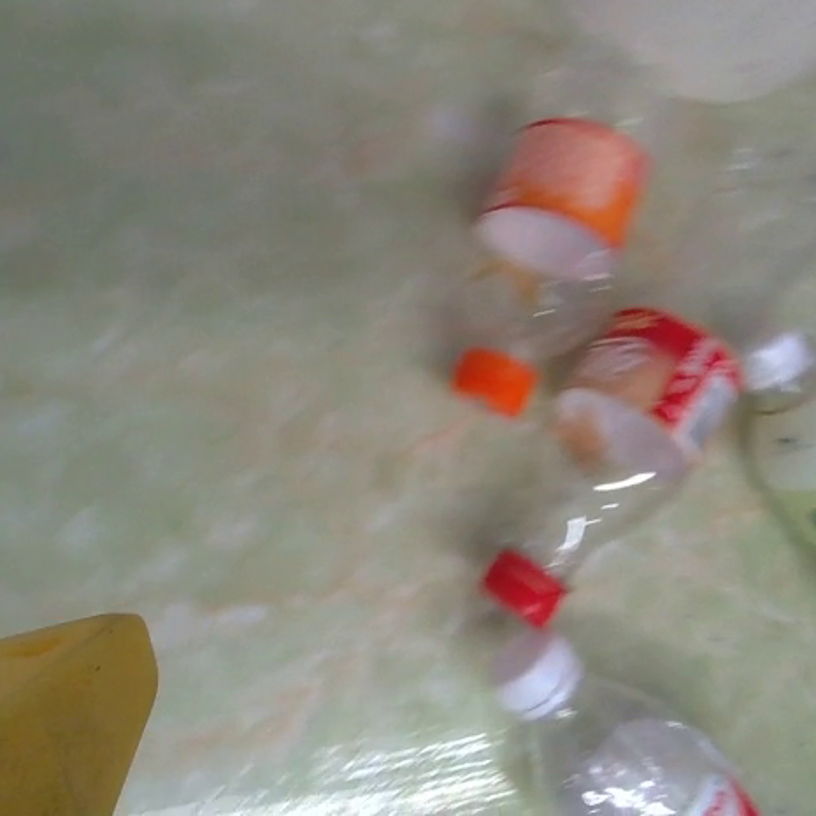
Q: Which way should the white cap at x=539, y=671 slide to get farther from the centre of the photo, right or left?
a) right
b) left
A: a
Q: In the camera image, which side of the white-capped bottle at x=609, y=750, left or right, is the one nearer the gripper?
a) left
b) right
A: a
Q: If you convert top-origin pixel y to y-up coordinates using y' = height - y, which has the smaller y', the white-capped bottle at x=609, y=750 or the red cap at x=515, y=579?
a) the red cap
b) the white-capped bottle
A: b
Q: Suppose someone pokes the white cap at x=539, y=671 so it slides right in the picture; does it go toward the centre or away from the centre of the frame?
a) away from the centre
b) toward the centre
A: a
